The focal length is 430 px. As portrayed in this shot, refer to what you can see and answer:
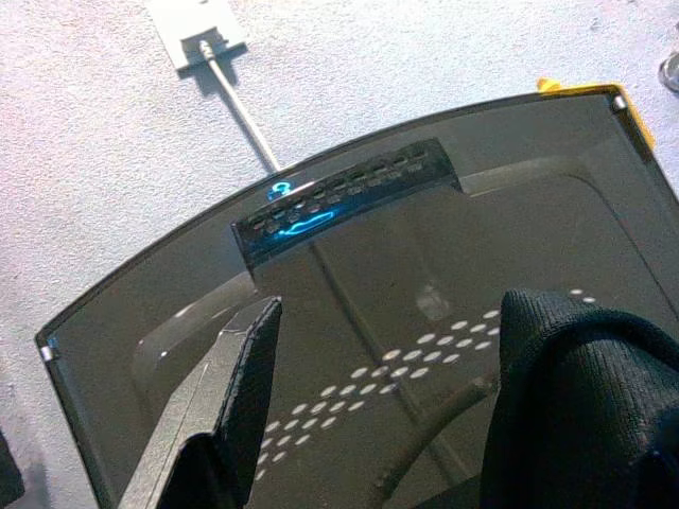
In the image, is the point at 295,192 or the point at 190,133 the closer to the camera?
the point at 295,192

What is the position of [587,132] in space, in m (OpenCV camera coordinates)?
(0.173, -0.081, 0.294)

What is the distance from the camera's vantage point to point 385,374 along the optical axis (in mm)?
280

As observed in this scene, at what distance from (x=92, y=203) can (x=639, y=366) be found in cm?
49.0

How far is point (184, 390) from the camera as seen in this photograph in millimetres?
75

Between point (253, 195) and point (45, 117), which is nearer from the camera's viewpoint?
point (253, 195)

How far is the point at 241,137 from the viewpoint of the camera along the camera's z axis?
17.74 inches

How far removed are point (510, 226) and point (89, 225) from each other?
405 mm

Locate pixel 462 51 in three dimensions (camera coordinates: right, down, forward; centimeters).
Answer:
(13.7, -22.1, 47.6)

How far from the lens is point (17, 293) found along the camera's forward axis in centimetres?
43.2

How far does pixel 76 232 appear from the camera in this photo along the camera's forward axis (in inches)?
17.33

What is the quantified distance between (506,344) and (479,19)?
49.4 centimetres

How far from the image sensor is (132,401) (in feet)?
0.887

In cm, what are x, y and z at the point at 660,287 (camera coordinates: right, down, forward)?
(21.6, 2.7, 28.3)

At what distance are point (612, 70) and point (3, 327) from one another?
2.341 feet

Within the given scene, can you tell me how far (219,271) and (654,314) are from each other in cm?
29.1

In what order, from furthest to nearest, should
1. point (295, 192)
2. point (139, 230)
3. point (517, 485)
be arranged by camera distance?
point (139, 230), point (295, 192), point (517, 485)

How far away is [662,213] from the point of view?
0.290m

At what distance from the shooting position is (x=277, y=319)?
101 millimetres

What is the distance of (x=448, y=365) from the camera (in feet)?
0.925

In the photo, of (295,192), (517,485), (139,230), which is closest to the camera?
(517,485)

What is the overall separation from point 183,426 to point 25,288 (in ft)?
1.544

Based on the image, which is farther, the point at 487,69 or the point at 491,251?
the point at 487,69
